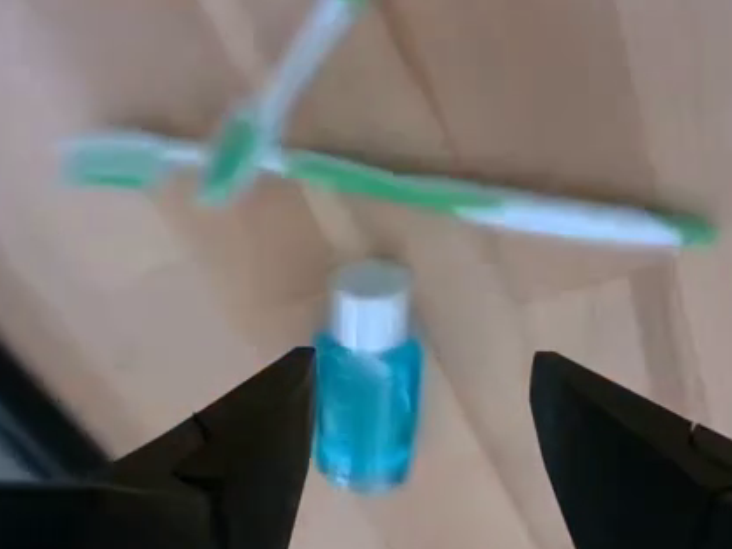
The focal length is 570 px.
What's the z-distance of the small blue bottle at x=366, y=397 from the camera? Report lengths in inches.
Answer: Somewhere near 6.4 inches.
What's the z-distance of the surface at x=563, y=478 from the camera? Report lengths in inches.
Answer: Somewhere near 3.6 inches.
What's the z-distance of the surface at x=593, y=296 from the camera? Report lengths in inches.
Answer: Somewhere near 6.6 inches.
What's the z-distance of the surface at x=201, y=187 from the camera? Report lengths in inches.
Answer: Somewhere near 6.5 inches.
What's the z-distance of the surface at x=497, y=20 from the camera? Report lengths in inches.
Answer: Somewhere near 5.2 inches.
